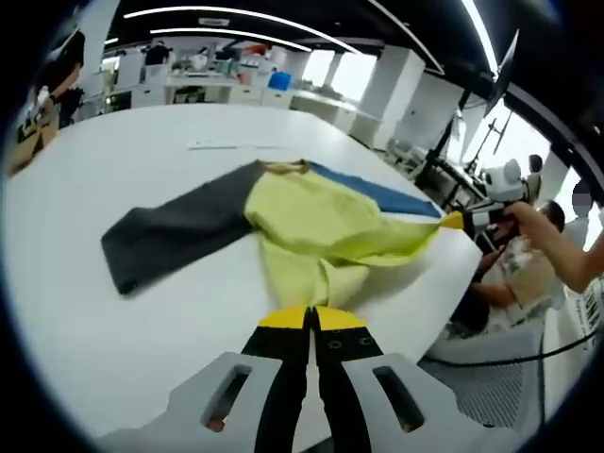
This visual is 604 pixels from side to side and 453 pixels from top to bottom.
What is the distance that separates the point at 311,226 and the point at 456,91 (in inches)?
206.81

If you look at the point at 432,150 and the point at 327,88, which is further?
the point at 327,88

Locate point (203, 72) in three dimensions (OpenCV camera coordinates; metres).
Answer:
(-2.838, -3.981, 3.617)

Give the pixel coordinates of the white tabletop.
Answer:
(113, 170)

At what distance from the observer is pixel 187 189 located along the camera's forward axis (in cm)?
29.7

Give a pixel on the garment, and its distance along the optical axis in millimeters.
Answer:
(311, 226), 295 millimeters

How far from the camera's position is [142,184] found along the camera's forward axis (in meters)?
0.265

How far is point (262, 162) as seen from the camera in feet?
1.435

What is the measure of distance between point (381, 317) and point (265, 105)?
8.216 ft

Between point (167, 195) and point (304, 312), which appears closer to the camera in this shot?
point (304, 312)

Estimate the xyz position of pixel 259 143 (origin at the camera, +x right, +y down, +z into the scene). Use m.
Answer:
(-0.145, -0.222, 0.526)

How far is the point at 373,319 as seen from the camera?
0.223 metres

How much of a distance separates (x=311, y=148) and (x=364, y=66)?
5.384m

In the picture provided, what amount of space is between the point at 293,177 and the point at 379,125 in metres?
3.939

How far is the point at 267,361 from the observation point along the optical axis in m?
0.060

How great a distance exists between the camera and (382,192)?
1.726ft

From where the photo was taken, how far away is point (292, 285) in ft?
0.703

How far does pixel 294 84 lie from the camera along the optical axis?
13.985 feet

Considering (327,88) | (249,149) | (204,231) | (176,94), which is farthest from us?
(327,88)
